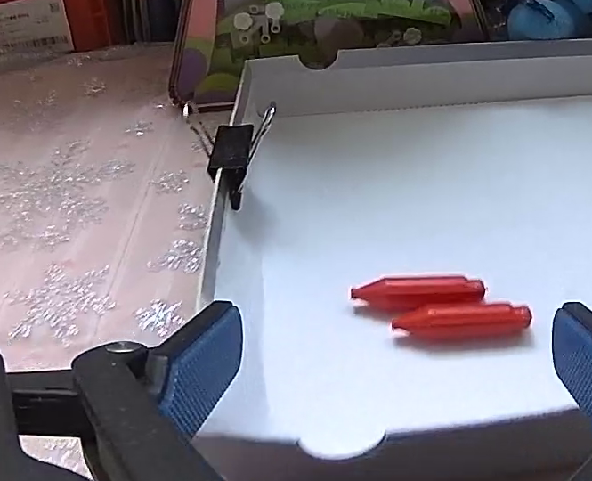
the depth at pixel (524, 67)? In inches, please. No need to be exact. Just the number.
13
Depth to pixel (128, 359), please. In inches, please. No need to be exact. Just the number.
4
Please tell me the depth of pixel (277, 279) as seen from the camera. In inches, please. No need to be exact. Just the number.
10
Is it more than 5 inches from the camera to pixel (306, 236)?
yes
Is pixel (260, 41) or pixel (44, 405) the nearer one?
pixel (44, 405)
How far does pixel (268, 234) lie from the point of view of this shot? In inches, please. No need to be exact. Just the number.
11
